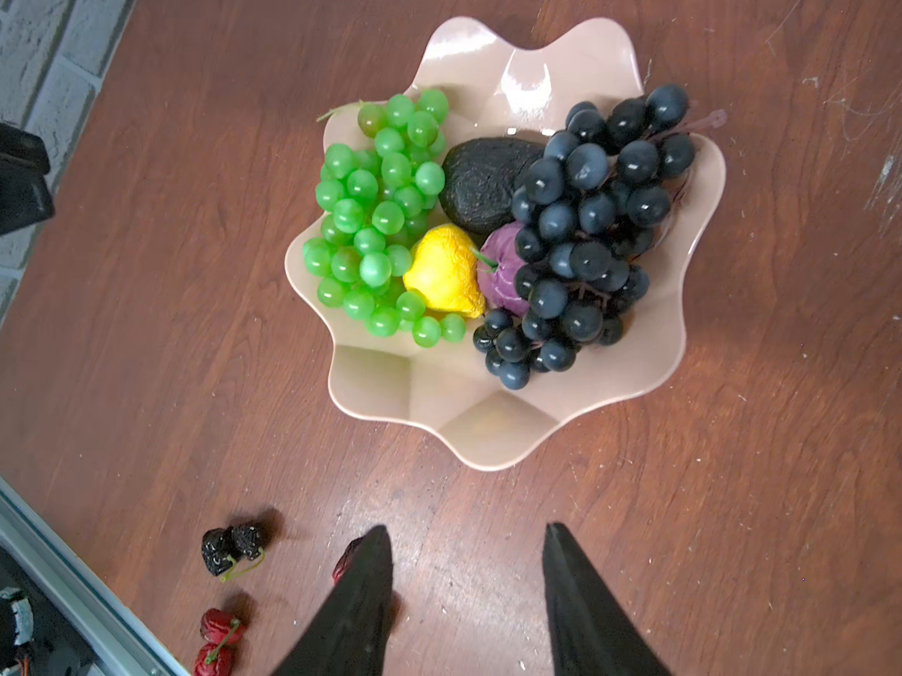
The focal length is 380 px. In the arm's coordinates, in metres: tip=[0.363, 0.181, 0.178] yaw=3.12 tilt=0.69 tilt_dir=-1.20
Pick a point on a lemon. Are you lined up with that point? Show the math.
Lemon: at (442, 275)
Going straight down, the gripper lands at: (540, 450)
Gap right in the picture ≈ -0.051 m
Gap up in the picture ≈ 0.104 m
Picture right, in the arm's axes = (cos(yaw), sin(yaw)) = (cos(3.12), sin(3.12)) = (-1.000, 0.022)
Picture up, in the arm's axes = (-sin(yaw), cos(yaw)) = (-0.022, -1.000)
Move = gap right * picture right + gap up * picture up = -0.051 * (-1.000, 0.022) + 0.104 * (-0.022, -1.000) = (0.049, -0.105) m
Target = tip + move = (0.363, 0.181) + (0.049, -0.105) = (0.412, 0.076) m
Distance to move = sqrt(0.049^2 + (-0.105)^2) = 0.116 m
Lined up (within 0.02 m)? 0.116 >= 0.02, so no
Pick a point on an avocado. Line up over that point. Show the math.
Avocado: at (483, 165)
Going straight down, the gripper lands at: (540, 450)
Gap right in the picture ≈ -0.022 m
Gap up in the picture ≈ 0.163 m
Picture right, in the arm's axes = (cos(yaw), sin(yaw)) = (cos(3.12), sin(3.12)) = (-1.000, 0.022)
Picture up, in the arm's axes = (-sin(yaw), cos(yaw)) = (-0.022, -1.000)
Move = gap right * picture right + gap up * picture up = -0.022 * (-1.000, 0.022) + 0.163 * (-0.022, -1.000) = (0.018, -0.163) m
Target = tip + move = (0.363, 0.181) + (0.018, -0.163) = (0.381, 0.018) m
Distance to move = sqrt(0.018^2 + (-0.163)^2) = 0.164 m
Lined up before the move (within 0.02 m)? 0.164 >= 0.02, so no
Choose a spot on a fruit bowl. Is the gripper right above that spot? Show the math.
Fruit bowl: at (513, 90)
Going straight down, the gripper lands at: (540, 450)
Gap right in the picture ≈ -0.006 m
Gap up in the picture ≈ 0.224 m
Picture right, in the arm's axes = (cos(yaw), sin(yaw)) = (cos(3.12), sin(3.12)) = (-1.000, 0.022)
Picture up, in the arm's axes = (-sin(yaw), cos(yaw)) = (-0.022, -1.000)
Move = gap right * picture right + gap up * picture up = -0.006 * (-1.000, 0.022) + 0.224 * (-0.022, -1.000) = (0.001, -0.224) m
Target = tip + move = (0.363, 0.181) + (0.001, -0.224) = (0.364, -0.043) m
Distance to move = sqrt(0.001^2 + (-0.224)^2) = 0.224 m
Lined up (within 0.02 m)? 0.224 >= 0.02, so no
